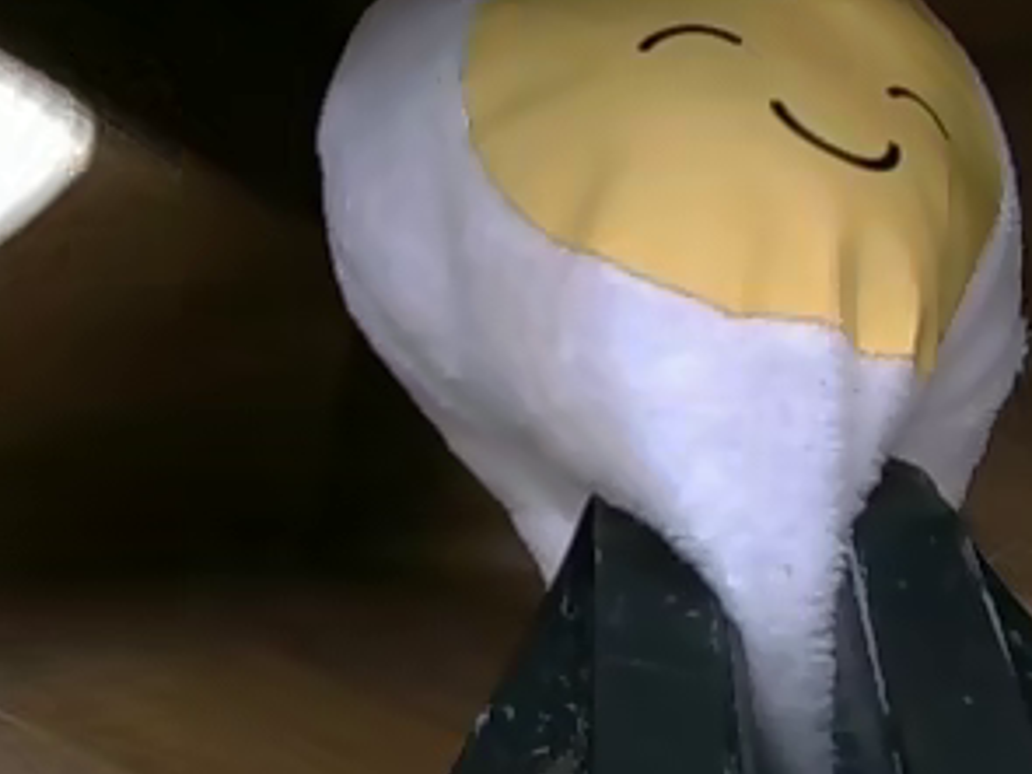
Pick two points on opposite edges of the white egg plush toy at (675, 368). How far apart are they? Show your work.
True size ≈ 4.5 cm
Edge pixels: (501, 499), (999, 125)
Apparent size = sqrt((999 - 501)^2 + (499 - 125)^2) = 623 px
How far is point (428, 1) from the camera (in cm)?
10.2
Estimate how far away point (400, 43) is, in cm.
10.2
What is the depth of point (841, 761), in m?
0.069
